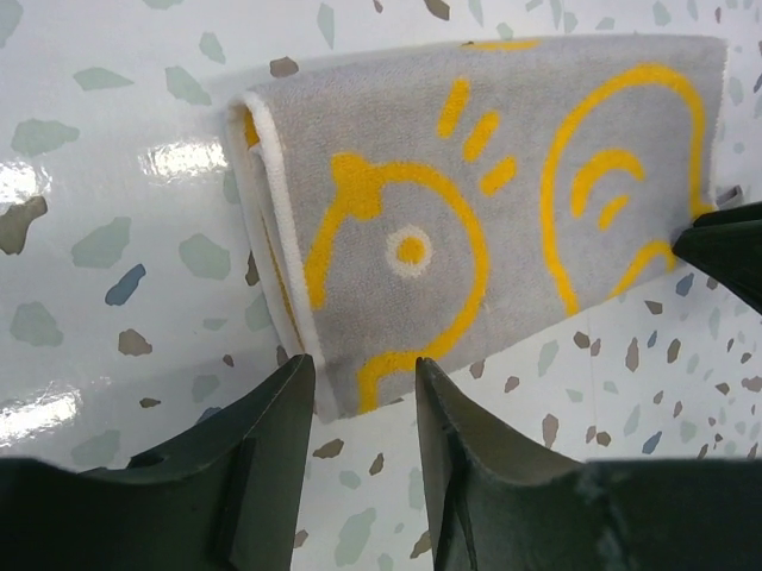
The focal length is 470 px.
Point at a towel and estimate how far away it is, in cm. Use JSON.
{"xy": [445, 201], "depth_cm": 17.6}
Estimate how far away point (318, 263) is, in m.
0.154
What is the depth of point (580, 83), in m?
0.197
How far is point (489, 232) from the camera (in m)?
0.191
